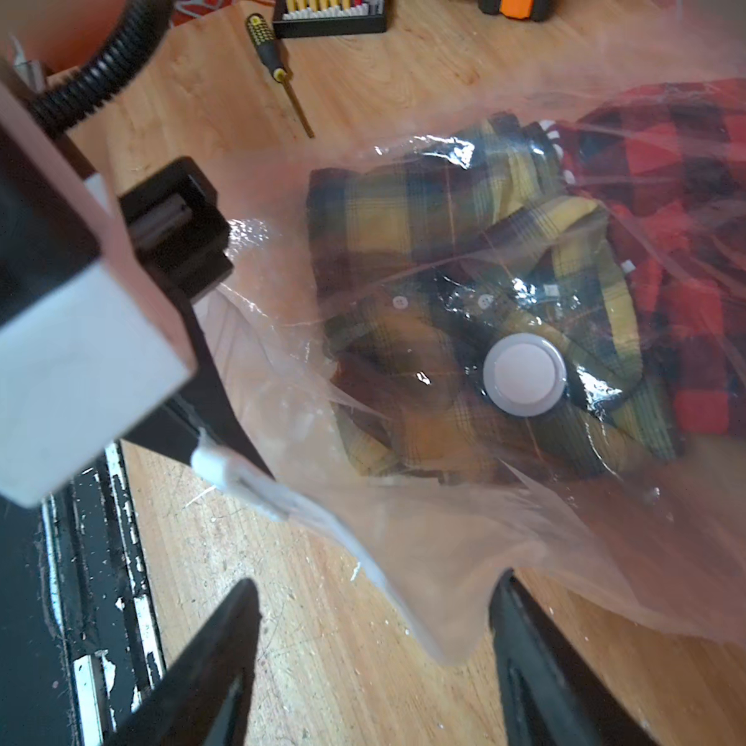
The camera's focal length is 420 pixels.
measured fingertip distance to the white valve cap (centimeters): 25.4
